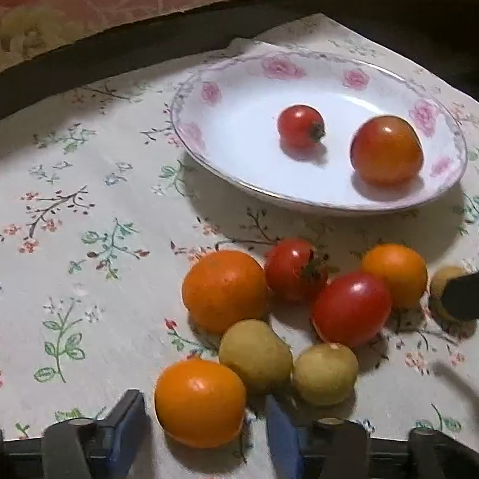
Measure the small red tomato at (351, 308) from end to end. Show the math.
True size: about 2.8 cm
Opposite edges: (333, 280), (371, 338)
Size in the image = sqrt((371 - 333)^2 + (338 - 280)^2) = 69 px
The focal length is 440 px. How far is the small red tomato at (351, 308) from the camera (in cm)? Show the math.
Distance = focal length * true size / size in the image = 440 * 2.8 / 69 = 17.9 cm
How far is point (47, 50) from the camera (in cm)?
26.8
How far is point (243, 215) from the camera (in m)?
0.23
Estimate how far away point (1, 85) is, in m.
0.27
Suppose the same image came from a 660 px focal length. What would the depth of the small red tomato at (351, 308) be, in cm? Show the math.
Distance = focal length * true size / size in the image = 660 * 2.8 / 69 = 26.8 cm
